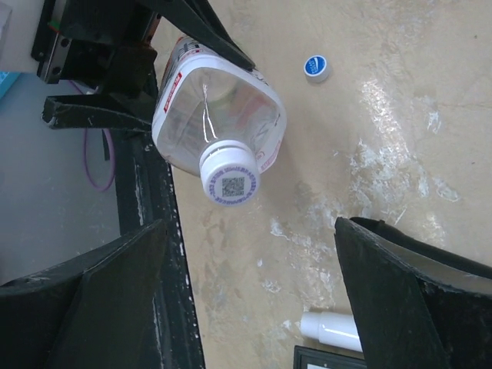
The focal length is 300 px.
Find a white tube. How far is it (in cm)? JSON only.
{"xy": [335, 330], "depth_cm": 30.0}
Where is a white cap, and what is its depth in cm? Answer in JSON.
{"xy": [229, 173], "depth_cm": 14.7}
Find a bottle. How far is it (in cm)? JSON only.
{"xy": [219, 123], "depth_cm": 16.9}
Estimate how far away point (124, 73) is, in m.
0.243
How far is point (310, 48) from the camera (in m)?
0.401
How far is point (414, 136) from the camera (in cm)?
32.7
